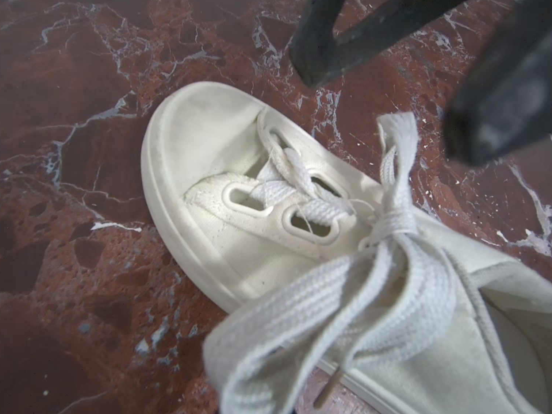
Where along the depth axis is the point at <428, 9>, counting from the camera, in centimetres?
Roughly 8.7 cm.
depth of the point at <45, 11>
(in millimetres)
Depth: 181 mm.
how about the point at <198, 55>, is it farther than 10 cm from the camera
Yes.
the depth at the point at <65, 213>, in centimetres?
Approximately 13.4 cm.
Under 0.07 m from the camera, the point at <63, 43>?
No.
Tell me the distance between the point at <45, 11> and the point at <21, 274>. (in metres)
approx 0.199 m
